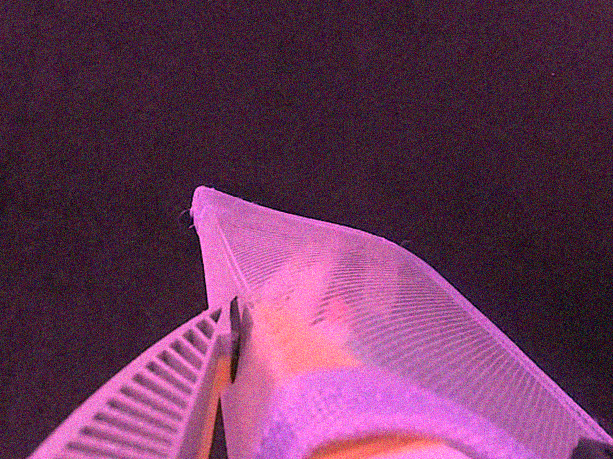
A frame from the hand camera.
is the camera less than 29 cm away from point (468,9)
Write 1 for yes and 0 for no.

0

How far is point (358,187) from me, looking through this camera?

roughly 31.5 cm

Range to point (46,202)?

roughly 27.2 cm

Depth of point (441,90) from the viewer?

roughly 34.5 cm

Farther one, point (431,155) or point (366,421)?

point (431,155)

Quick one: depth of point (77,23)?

roughly 30.0 cm

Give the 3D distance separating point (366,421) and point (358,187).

roughly 23.3 cm

